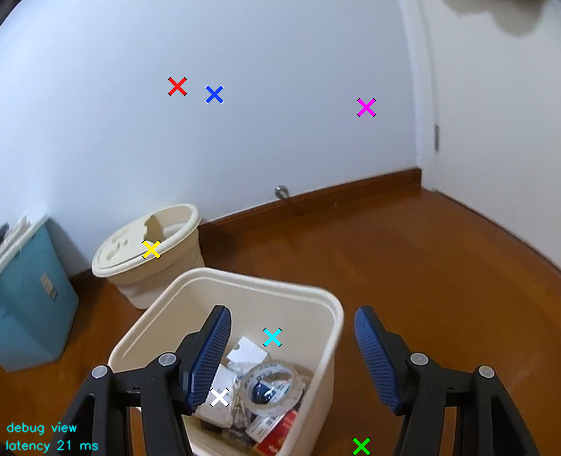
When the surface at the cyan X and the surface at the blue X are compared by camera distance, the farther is the surface at the blue X.
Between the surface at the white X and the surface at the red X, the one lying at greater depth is the surface at the red X.
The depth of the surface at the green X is 26 cm.
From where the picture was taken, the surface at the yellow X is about 55 cm away.
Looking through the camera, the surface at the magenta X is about 87 cm away.
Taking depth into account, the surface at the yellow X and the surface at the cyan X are 39 cm apart.
